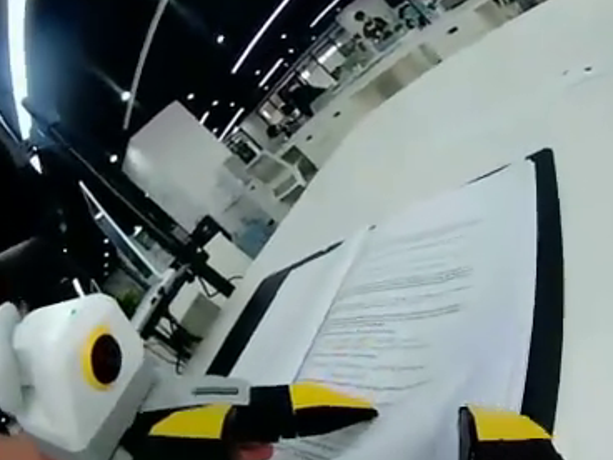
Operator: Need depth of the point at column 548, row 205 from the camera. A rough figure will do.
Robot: about 19 centimeters
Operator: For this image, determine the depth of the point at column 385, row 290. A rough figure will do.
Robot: about 26 centimeters
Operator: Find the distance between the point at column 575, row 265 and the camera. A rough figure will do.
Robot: about 14 centimeters
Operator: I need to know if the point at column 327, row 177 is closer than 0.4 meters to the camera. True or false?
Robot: false
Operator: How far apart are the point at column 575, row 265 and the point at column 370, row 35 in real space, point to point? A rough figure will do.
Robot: about 601 centimeters
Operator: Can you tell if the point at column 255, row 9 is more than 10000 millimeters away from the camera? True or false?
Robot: false
